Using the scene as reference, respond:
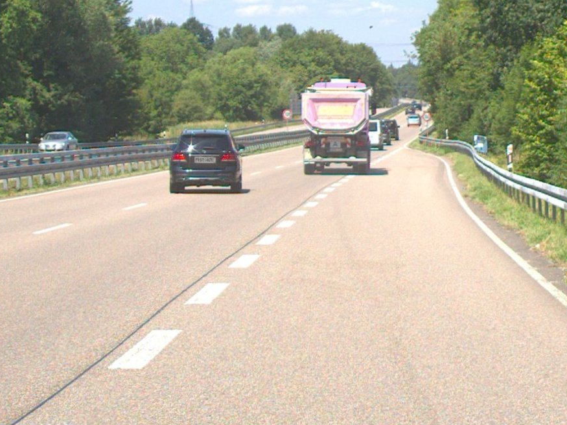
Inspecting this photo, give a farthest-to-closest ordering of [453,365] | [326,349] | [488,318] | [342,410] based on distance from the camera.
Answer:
[488,318] → [326,349] → [453,365] → [342,410]

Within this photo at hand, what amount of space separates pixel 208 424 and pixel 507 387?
103 inches

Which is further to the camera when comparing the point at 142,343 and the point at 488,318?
the point at 488,318

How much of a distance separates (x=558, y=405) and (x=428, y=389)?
3.64 ft

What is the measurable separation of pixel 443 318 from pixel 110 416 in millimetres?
7375

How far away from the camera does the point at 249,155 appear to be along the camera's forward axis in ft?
195

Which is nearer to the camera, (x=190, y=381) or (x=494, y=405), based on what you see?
(x=494, y=405)

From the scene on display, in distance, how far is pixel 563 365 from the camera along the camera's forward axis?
1550 centimetres

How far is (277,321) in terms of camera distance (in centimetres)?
1908

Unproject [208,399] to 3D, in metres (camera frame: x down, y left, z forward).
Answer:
(1.12, 0.45, 13.44)

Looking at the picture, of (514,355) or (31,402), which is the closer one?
(31,402)

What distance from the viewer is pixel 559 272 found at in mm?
25996

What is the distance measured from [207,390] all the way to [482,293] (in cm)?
900

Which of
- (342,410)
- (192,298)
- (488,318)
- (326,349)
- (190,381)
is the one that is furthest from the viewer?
(192,298)

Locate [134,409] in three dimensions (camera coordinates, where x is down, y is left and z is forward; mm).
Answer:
(1126, 861, 12871)

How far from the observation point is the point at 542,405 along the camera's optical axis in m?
13.2

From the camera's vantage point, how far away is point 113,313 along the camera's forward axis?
66.0 ft

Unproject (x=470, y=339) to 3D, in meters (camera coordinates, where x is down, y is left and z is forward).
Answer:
(0.99, -1.48, 17.60)

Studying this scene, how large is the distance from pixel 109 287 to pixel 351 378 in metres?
8.87

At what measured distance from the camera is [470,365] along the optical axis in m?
15.5

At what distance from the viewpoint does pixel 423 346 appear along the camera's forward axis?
55.8 feet

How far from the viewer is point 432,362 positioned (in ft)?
52.0

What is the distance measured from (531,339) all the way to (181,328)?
2.99 metres
